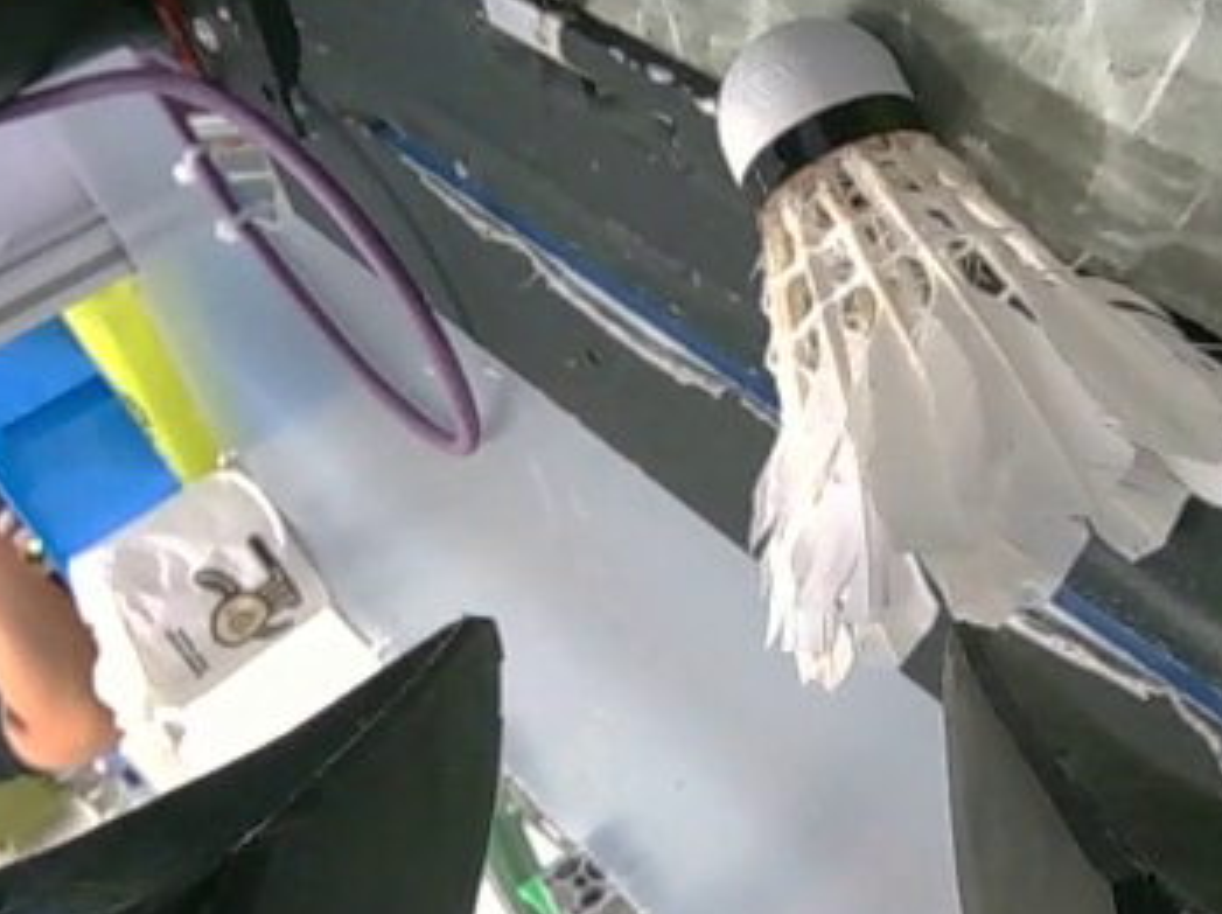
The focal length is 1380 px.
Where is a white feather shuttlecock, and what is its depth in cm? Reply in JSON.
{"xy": [996, 411], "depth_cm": 15.0}
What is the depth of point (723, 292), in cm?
26.0
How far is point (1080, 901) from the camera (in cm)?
8.3
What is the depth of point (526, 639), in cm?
52.6
